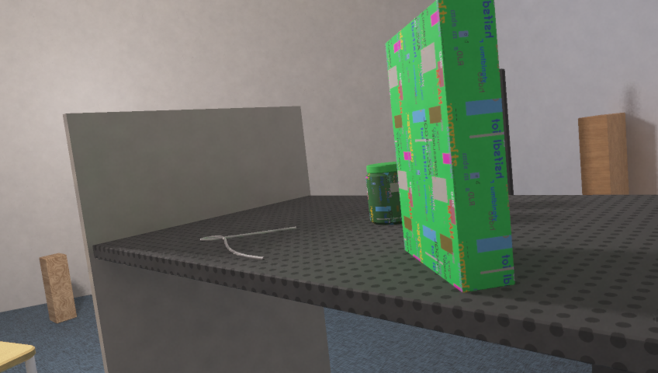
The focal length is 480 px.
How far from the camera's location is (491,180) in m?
0.487

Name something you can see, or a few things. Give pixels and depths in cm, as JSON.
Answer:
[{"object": "jar", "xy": [383, 193], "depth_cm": 88.8}, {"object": "box", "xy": [452, 144], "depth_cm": 47.8}]

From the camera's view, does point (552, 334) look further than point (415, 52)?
No

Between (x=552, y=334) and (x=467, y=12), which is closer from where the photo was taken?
(x=552, y=334)

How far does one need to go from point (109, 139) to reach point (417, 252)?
2.552 feet

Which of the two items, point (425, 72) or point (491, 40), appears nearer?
point (491, 40)

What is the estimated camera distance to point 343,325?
8.636 feet

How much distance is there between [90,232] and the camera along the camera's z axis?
1.037 m

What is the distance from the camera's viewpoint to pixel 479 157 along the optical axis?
0.483m

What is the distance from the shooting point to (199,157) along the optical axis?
1241 mm

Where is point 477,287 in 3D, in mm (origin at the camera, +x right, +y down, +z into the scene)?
(155, 105, 495)

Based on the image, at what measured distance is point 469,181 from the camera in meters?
0.484

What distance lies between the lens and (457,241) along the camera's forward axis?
490mm

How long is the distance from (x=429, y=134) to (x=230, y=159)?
2.858 feet

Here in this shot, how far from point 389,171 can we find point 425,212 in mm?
310

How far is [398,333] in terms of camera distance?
8.044 feet

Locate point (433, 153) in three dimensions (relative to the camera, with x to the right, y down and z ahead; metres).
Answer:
(0.116, -0.037, 0.528)

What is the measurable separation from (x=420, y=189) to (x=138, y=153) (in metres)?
0.777
